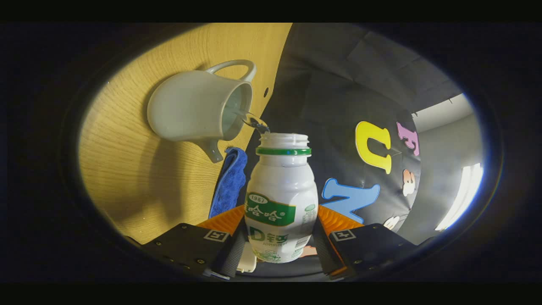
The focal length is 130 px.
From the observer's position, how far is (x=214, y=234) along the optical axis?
68 mm

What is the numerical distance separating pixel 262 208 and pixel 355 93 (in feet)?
2.610

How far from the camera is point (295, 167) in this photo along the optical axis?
0.088 metres

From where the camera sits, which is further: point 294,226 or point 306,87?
point 306,87

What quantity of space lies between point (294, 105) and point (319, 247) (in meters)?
0.617

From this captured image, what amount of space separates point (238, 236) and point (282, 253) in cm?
5.1

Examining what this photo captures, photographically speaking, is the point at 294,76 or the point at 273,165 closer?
the point at 273,165

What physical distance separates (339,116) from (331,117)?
5.1cm

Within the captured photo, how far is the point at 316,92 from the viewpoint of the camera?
0.522 meters

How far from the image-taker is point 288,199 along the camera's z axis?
82 millimetres

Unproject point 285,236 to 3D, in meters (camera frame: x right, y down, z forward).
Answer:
(0.012, 0.069, 0.087)

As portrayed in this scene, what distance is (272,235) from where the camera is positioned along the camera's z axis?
0.286 ft

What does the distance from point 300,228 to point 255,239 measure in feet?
0.150

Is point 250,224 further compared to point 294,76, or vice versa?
point 294,76

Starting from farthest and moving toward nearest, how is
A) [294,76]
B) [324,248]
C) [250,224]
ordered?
[294,76] > [250,224] > [324,248]

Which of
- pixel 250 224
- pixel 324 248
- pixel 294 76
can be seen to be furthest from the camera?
pixel 294 76

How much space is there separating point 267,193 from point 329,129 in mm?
570

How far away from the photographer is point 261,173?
90 millimetres

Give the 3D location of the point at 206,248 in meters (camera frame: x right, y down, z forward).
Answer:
(-0.039, 0.058, 0.049)

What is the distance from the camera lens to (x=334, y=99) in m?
0.516

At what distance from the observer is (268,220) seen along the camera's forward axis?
0.280ft

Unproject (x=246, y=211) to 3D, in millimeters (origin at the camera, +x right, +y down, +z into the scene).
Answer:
(-21, 46, 98)

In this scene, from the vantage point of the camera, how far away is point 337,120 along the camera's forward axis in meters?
0.531
